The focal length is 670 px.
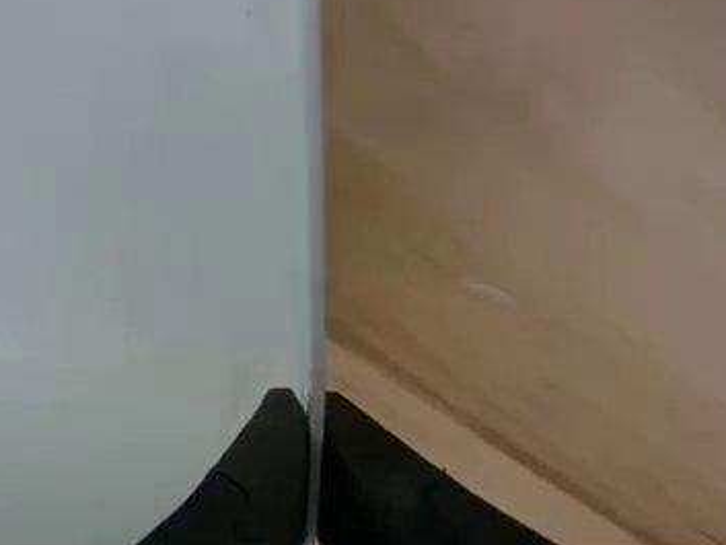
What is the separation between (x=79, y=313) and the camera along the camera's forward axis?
0.531 ft

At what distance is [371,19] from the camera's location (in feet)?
0.470

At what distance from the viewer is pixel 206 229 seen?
0.513ft

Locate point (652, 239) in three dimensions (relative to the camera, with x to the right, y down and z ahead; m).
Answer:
(0.063, -0.007, 0.159)

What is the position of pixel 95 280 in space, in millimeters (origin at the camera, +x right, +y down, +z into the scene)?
(-67, 2, 160)

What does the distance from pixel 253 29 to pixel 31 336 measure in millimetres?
96

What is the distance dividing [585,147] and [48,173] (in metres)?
0.122

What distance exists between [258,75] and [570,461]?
4.94 inches

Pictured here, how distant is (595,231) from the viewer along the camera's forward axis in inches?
6.26

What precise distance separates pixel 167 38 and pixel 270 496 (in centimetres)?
11.1

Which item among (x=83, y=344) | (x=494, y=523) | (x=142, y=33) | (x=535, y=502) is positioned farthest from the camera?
(x=535, y=502)

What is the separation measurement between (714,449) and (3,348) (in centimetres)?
18.6

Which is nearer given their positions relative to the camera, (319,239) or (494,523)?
(494,523)

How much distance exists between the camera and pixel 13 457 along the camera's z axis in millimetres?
176

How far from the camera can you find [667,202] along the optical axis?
15.7cm

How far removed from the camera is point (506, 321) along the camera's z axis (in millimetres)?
167

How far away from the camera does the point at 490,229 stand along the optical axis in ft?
0.522

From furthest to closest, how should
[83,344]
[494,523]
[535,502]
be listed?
1. [535,502]
2. [83,344]
3. [494,523]

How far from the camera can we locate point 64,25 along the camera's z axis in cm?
14.1

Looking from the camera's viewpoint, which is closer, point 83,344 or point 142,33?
point 142,33

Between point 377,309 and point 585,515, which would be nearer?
point 377,309

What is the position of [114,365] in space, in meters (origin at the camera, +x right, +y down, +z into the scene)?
(-0.066, 0.024, 0.167)

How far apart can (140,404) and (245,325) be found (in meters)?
0.039
